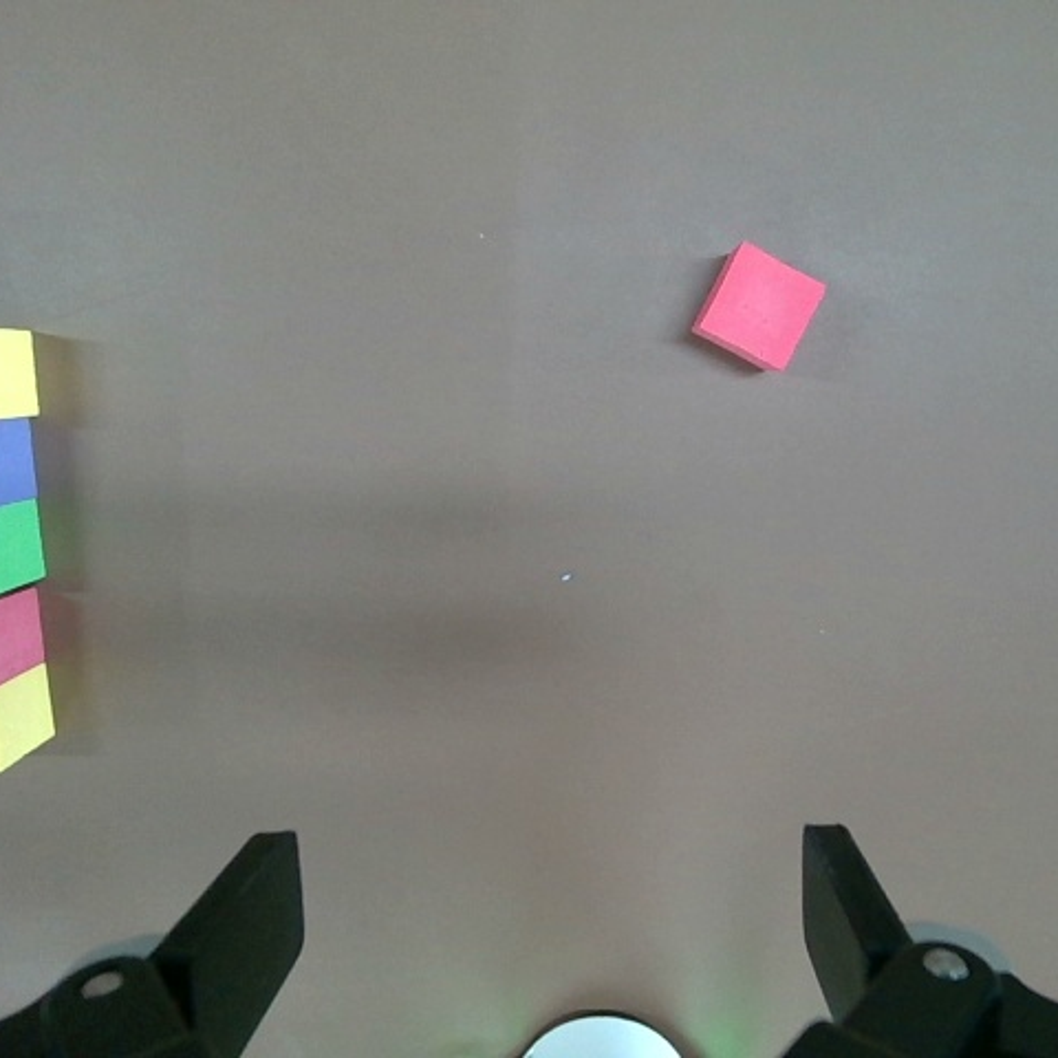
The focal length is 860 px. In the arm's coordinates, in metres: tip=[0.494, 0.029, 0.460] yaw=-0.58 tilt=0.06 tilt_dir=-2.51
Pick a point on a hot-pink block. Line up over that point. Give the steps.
Hot-pink block: at (763, 303)
Where the gripper would land: (602, 503)
Gap right in the image ≈ 0.105 m
Gap up in the image ≈ 0.136 m
Image right, in the arm's axes = (cos(yaw), sin(yaw)) = (cos(-0.58), sin(-0.58)) = (0.836, -0.548)
Image up, in the arm's axes = (-sin(yaw), cos(yaw)) = (0.548, 0.836)
Move = gap right × image right + gap up × image up = 0.105 × (0.836, -0.548) + 0.136 × (0.548, 0.836) = (0.162, 0.056) m
Target = tip + move = (0.494, 0.029) + (0.162, 0.056) = (0.656, 0.085) m
Distance to move = √(0.162² + 0.056²) = 0.171 m
Already lined up (within 0.02 m)? 0.171 ≥ 0.02, so no
